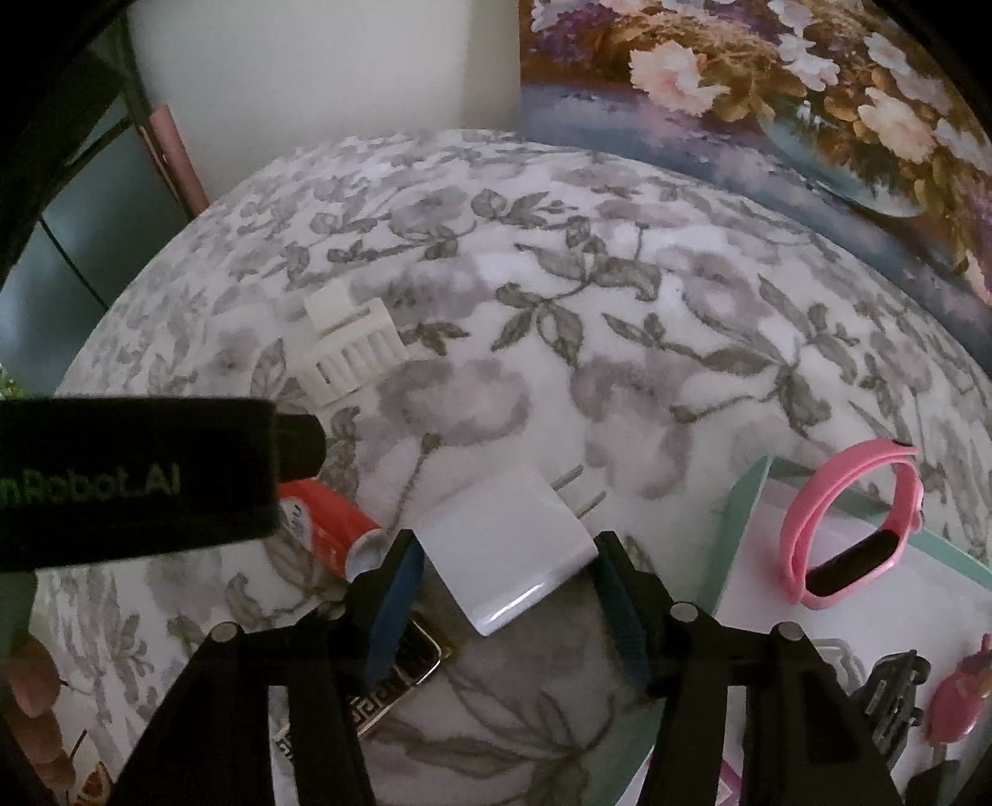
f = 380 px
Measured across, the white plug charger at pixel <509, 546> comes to 4.1cm.
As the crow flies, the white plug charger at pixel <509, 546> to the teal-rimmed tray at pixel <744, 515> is 7.3cm.
